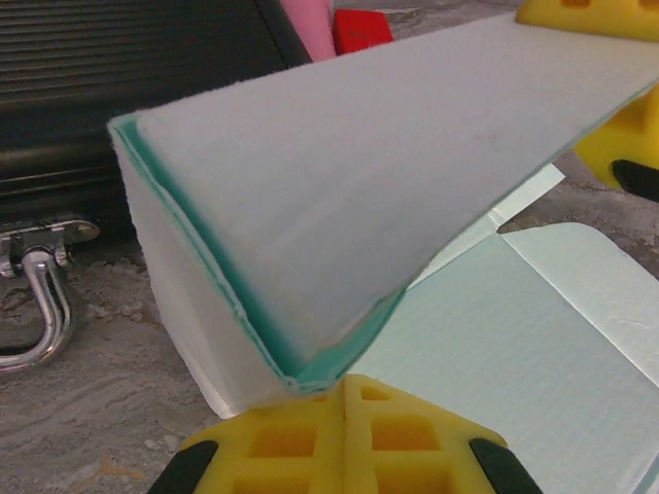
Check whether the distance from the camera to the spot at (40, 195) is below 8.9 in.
Yep.
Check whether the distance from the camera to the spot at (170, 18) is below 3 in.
Nope.
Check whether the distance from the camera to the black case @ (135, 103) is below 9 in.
Yep.
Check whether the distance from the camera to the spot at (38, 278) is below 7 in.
Yep.
